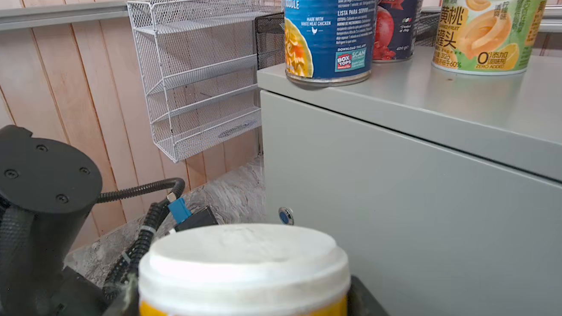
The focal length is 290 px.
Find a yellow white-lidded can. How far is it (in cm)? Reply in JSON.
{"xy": [244, 301], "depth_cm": 6.4}
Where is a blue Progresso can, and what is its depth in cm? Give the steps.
Position in the image: (333, 11)
Edge pixels: (283, 6), (376, 8)
Span in the image = √((376 − 283)² + (8 − 6)²) = 93 px
True span ≈ 7.7 cm
Distance from the camera = focal length × true span / span in the image = 290 × 7.7 / 93 = 24.0 cm
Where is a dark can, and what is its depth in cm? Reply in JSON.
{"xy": [402, 2], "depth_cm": 28.9}
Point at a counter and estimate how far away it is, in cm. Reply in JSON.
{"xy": [515, 126], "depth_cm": 16.8}
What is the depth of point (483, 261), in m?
0.20
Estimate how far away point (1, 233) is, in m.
0.14
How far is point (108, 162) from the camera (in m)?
0.66
